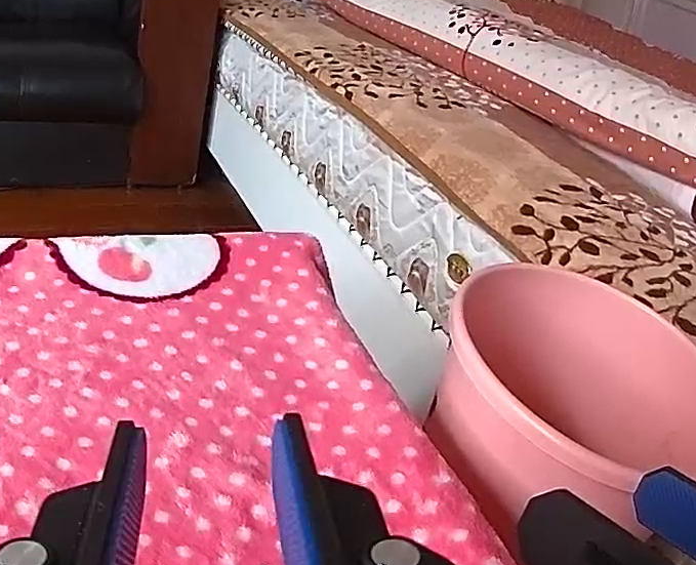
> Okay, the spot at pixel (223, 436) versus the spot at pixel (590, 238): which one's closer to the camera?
The spot at pixel (223, 436), it seems.
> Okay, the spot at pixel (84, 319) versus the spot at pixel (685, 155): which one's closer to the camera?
The spot at pixel (84, 319), it seems.
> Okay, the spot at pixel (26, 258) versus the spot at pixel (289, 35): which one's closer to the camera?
The spot at pixel (26, 258), it seems.
